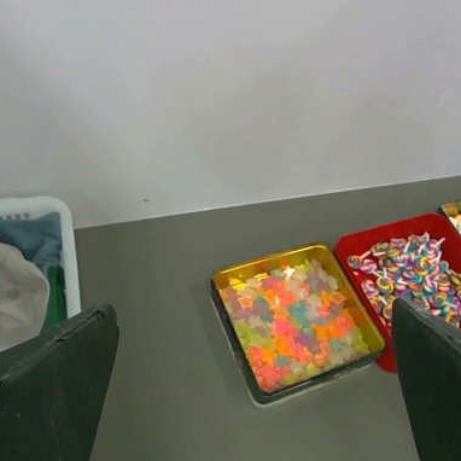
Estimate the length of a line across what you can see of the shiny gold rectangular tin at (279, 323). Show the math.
Actual size: about 17.7 cm
Edges: (231, 343), (355, 294)
Size in pixels = sqrt((355 - 231)^2 + (343 - 294)^2) = 133 px
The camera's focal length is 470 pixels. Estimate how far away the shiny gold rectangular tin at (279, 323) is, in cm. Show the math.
Depth = focal length * actual size / size in pixels = 470 * 17.7 / 133 = 62.5 cm
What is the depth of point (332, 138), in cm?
67.8
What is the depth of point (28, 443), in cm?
9.2
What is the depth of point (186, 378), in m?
0.572
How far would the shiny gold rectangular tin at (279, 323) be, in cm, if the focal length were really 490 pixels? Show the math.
Depth = focal length * actual size / size in pixels = 490 * 17.7 / 133 = 65.2 cm
